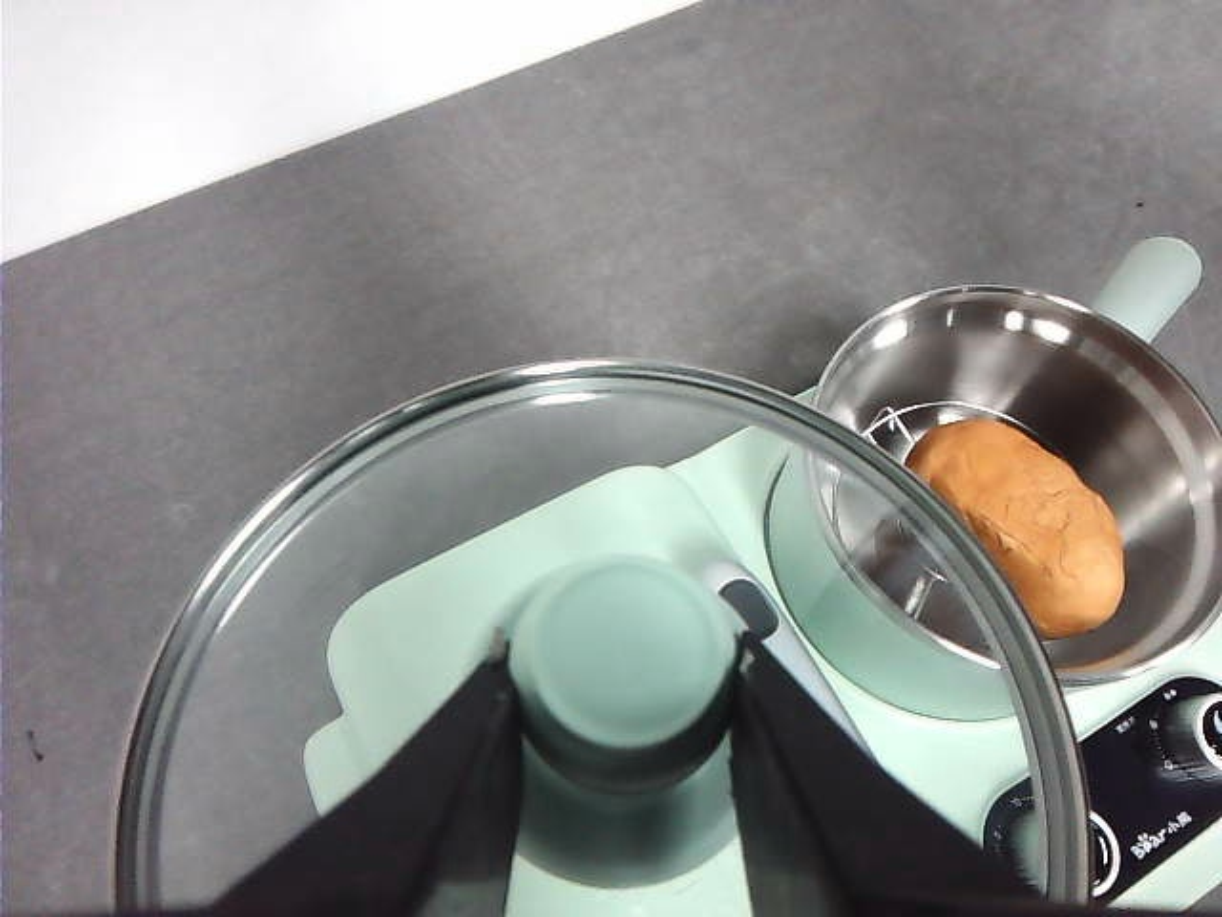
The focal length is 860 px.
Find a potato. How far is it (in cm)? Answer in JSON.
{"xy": [1016, 520], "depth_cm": 31.3}
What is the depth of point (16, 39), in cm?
41.1
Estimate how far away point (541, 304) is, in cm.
50.6
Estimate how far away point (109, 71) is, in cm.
44.8
